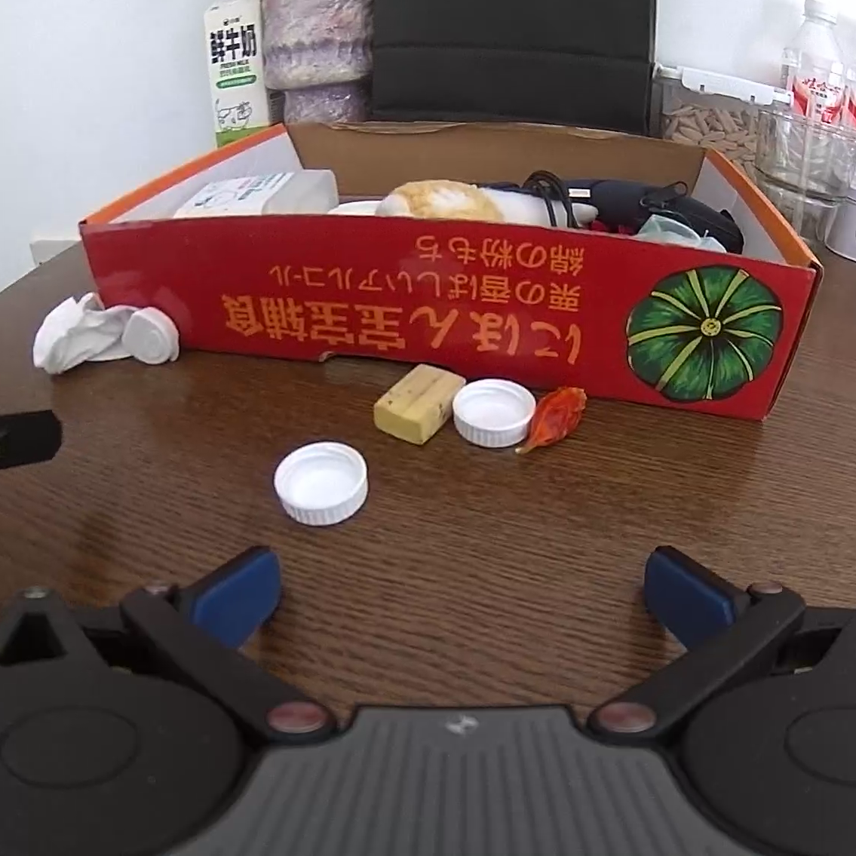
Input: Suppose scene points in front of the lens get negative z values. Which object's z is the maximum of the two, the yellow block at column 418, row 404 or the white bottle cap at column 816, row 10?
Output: The yellow block.
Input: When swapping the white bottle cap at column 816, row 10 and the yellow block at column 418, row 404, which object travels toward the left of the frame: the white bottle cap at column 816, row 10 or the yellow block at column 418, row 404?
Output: The white bottle cap.
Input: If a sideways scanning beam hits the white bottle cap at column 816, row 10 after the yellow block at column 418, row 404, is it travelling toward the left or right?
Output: Right.
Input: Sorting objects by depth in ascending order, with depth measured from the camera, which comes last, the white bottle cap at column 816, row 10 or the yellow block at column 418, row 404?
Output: The white bottle cap.
